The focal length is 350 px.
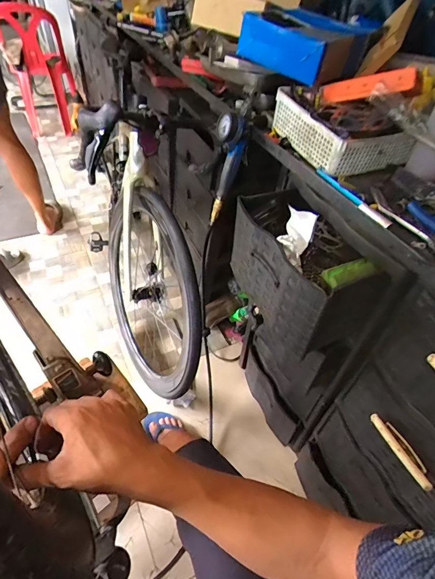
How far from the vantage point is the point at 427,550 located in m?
0.28

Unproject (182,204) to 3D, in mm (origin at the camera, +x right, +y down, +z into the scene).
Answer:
(-132, -319, 1294)

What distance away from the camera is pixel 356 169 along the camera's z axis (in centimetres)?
68.2

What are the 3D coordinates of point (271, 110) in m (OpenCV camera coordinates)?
(0.119, -0.395, 0.762)

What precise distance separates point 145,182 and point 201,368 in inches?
24.74

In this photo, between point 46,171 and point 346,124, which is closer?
point 346,124

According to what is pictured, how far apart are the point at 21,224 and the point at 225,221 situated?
3.846ft

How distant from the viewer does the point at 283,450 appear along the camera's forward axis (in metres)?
1.08

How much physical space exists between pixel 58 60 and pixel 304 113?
2290 millimetres

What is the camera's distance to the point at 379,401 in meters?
0.65

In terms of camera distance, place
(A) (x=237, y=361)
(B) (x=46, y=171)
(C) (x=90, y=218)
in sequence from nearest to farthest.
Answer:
(A) (x=237, y=361)
(C) (x=90, y=218)
(B) (x=46, y=171)

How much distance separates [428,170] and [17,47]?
93.73 inches

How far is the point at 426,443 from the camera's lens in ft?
1.89

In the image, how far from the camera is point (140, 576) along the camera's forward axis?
860 millimetres

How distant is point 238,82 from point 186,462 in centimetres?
78.1

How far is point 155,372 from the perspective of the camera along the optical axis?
1.12m

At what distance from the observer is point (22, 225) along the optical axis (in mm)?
1699

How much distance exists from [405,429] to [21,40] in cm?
261.9

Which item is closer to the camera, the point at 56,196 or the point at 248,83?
the point at 248,83

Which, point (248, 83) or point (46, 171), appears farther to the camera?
point (46, 171)

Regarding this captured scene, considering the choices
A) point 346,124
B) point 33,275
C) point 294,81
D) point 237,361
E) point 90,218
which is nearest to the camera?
point 346,124

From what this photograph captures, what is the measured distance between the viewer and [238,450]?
1090 millimetres

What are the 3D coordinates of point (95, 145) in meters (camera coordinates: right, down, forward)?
(-0.251, -0.298, 0.713)
